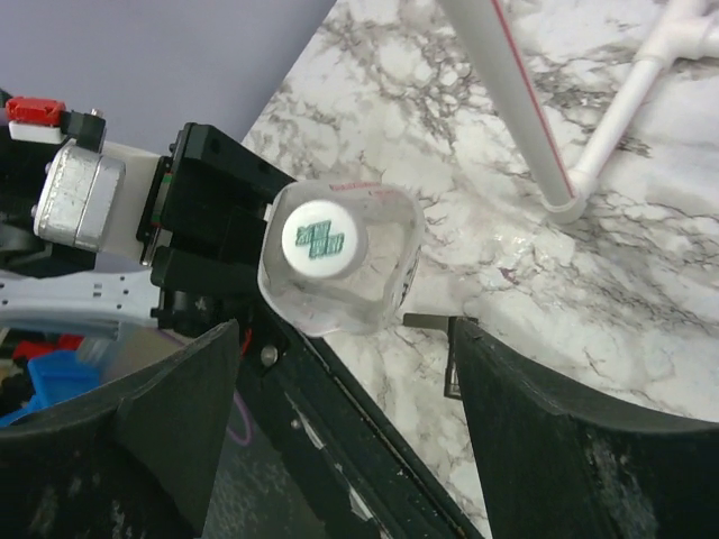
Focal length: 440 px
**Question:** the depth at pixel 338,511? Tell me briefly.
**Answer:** In this image, the depth of pixel 338,511 is roughly 503 mm.

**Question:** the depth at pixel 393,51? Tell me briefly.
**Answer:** In this image, the depth of pixel 393,51 is roughly 623 mm.

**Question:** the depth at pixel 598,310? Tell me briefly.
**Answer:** In this image, the depth of pixel 598,310 is roughly 408 mm.

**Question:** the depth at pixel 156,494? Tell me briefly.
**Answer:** In this image, the depth of pixel 156,494 is roughly 88 mm.

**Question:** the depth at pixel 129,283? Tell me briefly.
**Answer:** In this image, the depth of pixel 129,283 is roughly 515 mm.

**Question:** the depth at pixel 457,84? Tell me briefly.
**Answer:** In this image, the depth of pixel 457,84 is roughly 551 mm.

